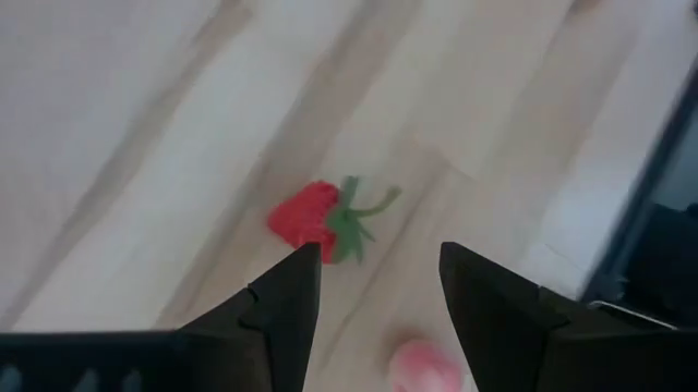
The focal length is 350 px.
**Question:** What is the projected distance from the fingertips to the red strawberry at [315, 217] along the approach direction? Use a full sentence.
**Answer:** Projected onto the approach axis, the distance from the fingertips to the red strawberry at [315, 217] comes to 3.8 centimeters.

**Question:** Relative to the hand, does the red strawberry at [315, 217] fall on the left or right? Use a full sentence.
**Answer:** Relative to the gripper, the red strawberry at [315, 217] is on the left.

